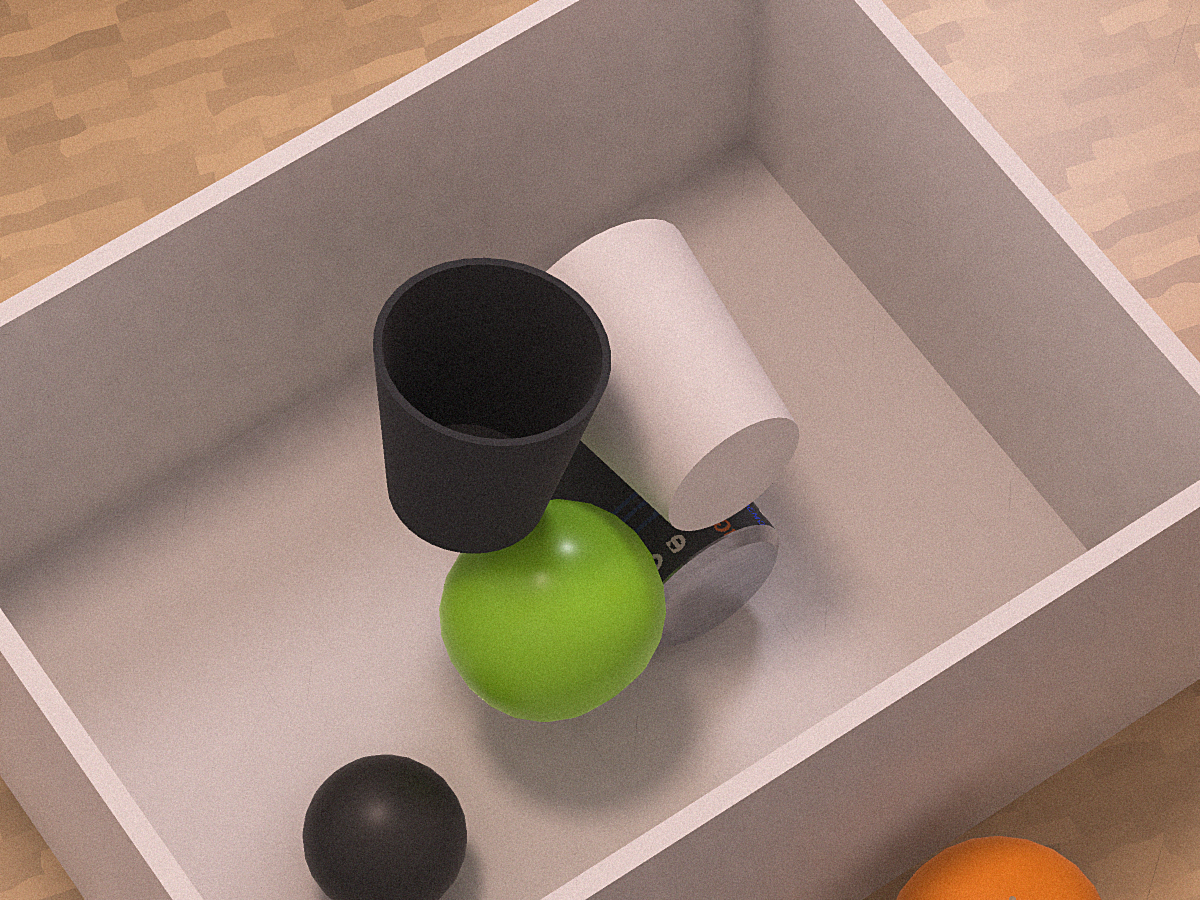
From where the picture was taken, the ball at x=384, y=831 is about 1.47 metres away.
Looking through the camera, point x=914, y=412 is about 1.62 metres away.
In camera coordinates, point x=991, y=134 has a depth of 1.48 metres.
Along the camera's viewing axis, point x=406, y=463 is 1.42 metres out.
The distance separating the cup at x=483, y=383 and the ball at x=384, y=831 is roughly 0.16 metres.
